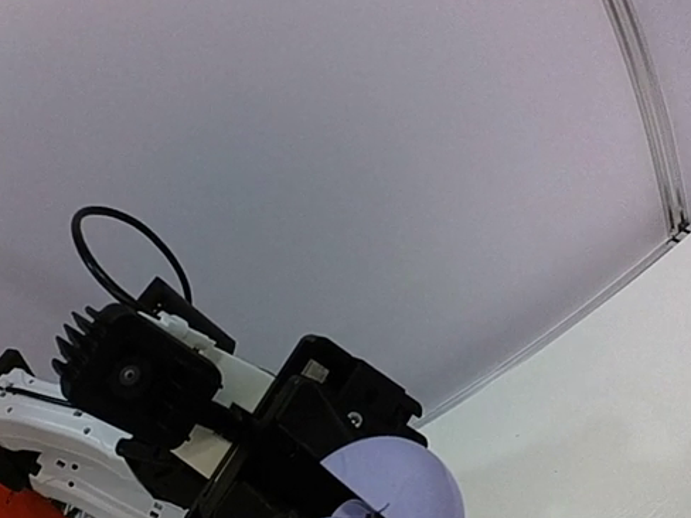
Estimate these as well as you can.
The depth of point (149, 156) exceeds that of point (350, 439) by 13.4 in.
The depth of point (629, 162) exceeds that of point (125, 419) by 19.8 in.
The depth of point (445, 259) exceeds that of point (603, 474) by 8.0 in.
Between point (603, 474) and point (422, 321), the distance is 12.2 in.
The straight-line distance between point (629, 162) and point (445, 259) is 13.5 in.
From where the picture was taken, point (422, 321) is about 25.2 in away.
